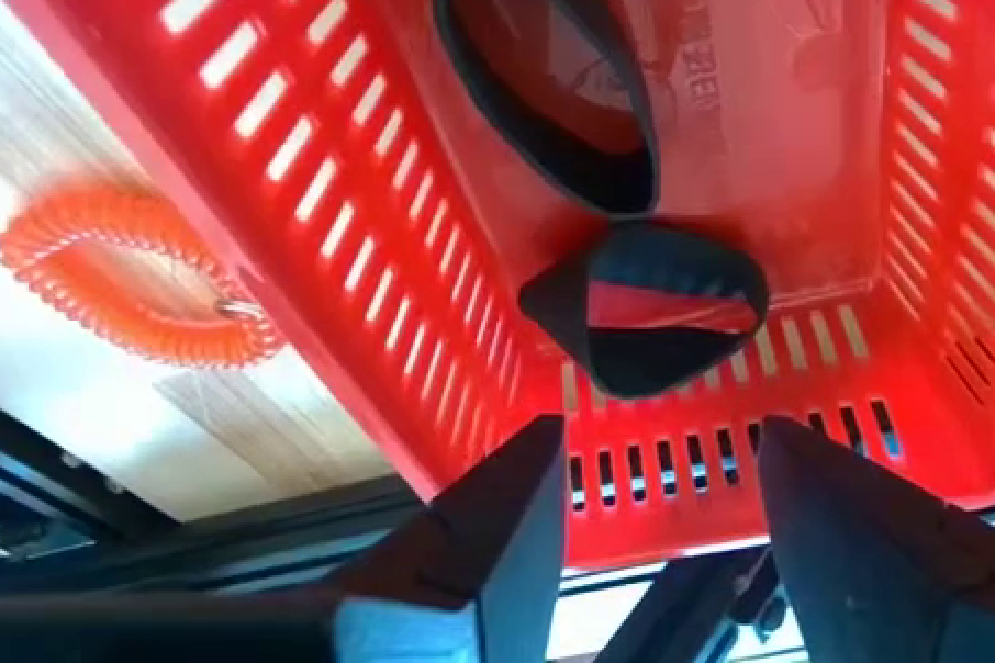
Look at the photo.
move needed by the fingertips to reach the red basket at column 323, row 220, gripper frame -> 0.052 m left; 0.033 m up; 0.007 m forward.
